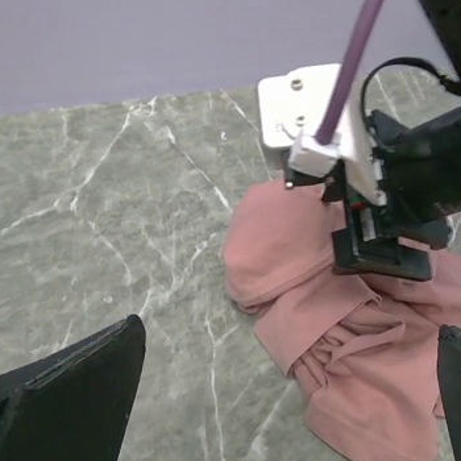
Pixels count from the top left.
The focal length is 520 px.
Operator question: is the pink cloth at (356, 341) to the gripper's left in this view?
Answer: No
Would the gripper still be short of the pink cloth at (356, 341) after advancing 8 inches in the direction it points?
Answer: No
